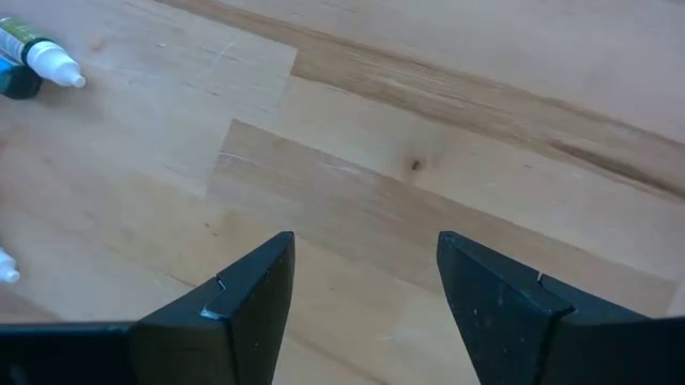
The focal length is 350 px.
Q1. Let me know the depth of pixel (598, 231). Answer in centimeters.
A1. 15.5

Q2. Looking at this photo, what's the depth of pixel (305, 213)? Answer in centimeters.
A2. 17.2

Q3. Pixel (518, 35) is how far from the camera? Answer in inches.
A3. 6.3

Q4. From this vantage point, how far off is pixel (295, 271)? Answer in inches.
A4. 6.8

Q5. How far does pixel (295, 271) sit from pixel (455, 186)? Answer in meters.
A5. 0.087

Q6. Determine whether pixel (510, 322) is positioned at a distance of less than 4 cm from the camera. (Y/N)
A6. N

